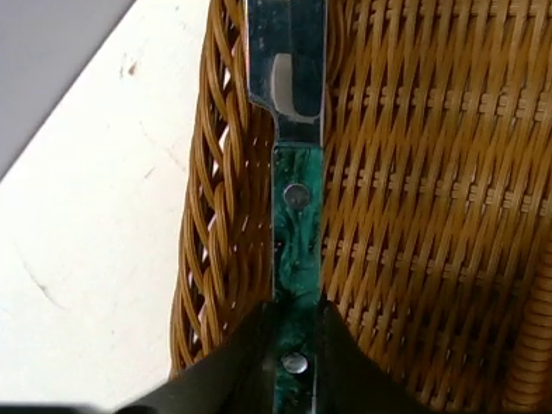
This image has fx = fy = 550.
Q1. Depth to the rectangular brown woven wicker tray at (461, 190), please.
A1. 17.8 cm, roughly.

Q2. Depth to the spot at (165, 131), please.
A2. 25.6 cm, roughly.

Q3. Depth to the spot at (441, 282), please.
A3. 18.4 cm, roughly.

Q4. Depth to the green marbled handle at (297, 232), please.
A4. 12.7 cm, roughly.

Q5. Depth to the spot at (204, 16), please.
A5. 24.1 cm, roughly.

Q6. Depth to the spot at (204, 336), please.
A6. 17.0 cm, roughly.

